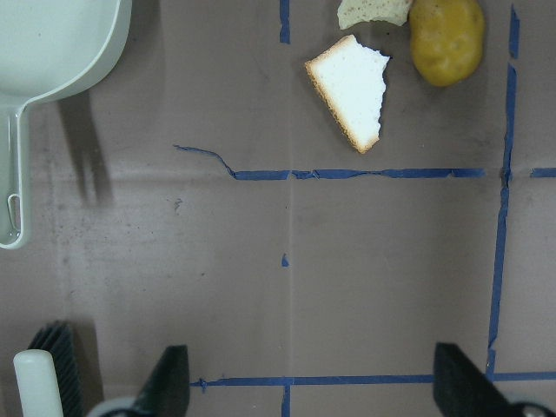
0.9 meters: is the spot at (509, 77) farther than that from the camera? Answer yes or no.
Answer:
No
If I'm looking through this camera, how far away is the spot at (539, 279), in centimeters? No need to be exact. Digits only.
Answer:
46
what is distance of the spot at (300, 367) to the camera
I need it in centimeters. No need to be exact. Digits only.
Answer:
47
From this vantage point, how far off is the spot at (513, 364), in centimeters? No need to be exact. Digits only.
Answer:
47
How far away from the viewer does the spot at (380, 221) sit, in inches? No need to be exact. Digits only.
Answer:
17
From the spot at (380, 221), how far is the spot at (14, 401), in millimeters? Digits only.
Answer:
475
